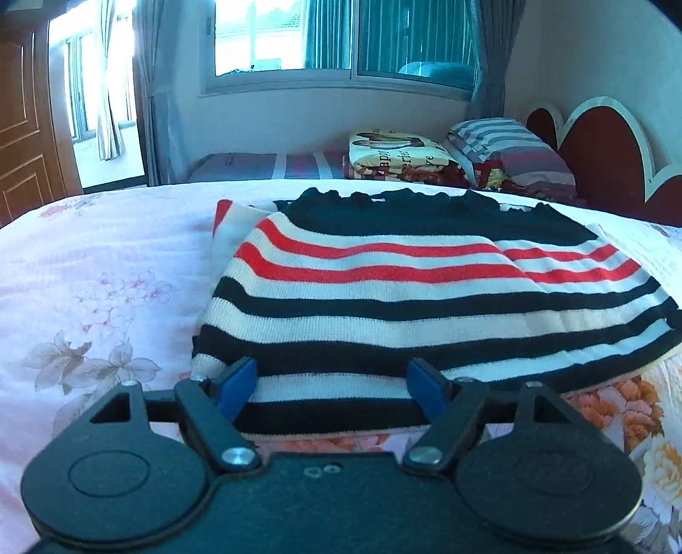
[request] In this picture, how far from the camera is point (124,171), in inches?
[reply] 102.7 inches, roughly.
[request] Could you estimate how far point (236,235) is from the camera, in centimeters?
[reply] Roughly 26.6 centimeters from the viewpoint.
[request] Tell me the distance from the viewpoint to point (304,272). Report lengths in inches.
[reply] Roughly 8.4 inches.
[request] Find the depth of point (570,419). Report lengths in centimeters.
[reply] Maybe 6.4 centimeters.
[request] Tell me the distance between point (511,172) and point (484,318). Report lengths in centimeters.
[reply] It's about 128.2 centimeters.
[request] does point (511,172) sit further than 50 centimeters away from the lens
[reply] yes
